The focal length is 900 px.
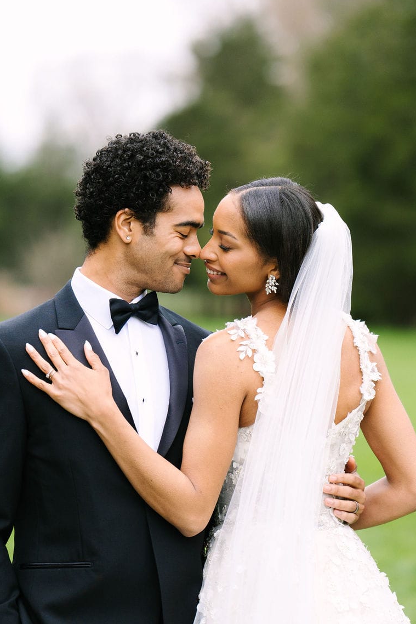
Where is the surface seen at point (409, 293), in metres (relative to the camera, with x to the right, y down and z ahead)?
(8.34, -0.78, 37.53)

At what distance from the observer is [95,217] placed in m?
2.89

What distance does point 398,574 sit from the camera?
8.10 metres

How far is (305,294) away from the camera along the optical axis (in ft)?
9.09

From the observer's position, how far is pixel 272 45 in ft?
167

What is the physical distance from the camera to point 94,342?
273 cm

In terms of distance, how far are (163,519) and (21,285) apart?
4725cm

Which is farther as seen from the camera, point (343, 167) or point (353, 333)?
point (343, 167)

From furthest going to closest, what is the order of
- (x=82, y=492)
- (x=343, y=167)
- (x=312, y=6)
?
(x=312, y=6)
(x=343, y=167)
(x=82, y=492)

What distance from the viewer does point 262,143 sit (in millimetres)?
44660

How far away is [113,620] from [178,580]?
0.22m

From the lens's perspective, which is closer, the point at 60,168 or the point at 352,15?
the point at 352,15

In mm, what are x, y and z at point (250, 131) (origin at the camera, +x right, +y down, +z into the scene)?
(2100, -8997, 45268)

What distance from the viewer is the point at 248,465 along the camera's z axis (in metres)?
2.68

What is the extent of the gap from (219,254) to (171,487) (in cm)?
74

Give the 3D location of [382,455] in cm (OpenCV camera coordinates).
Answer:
(58, 48, 297)

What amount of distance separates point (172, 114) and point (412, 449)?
4138cm

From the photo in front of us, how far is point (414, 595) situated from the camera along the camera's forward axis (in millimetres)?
7423

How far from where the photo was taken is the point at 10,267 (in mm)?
49767

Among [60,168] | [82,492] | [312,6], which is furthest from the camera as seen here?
[312,6]

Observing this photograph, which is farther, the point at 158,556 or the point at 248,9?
the point at 248,9

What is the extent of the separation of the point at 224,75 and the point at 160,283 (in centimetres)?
4744

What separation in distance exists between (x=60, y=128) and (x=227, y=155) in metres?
12.1
